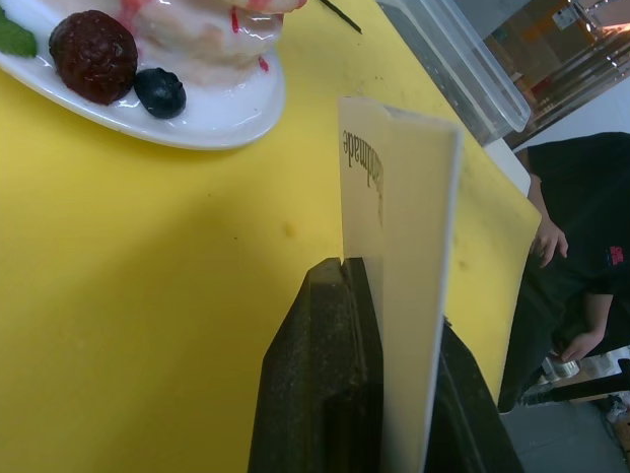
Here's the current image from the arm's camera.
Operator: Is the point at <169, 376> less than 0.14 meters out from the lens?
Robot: Yep.
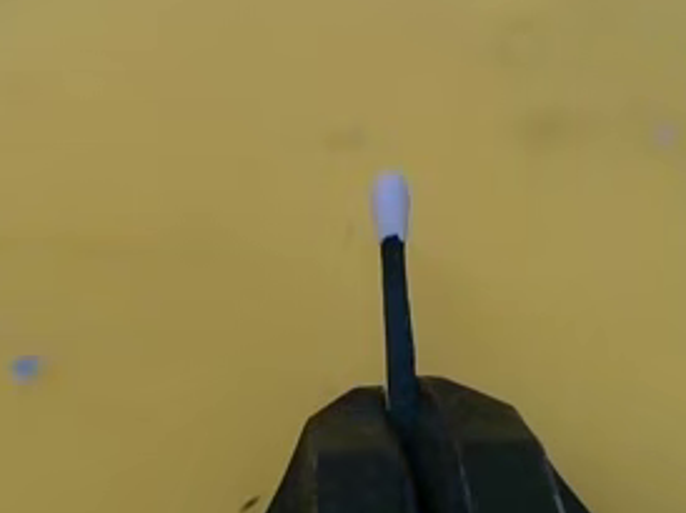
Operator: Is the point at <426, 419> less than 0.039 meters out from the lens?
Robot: Nope.
